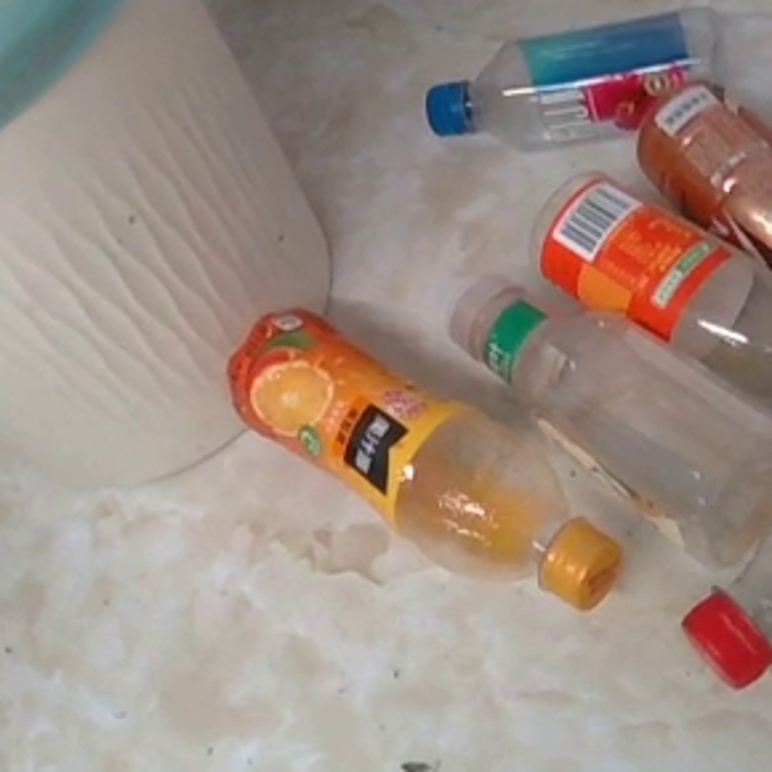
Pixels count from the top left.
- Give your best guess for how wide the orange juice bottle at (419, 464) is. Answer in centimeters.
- Roughly 5.6 cm.
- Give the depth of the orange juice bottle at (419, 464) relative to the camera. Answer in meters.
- Roughly 0.428 m.
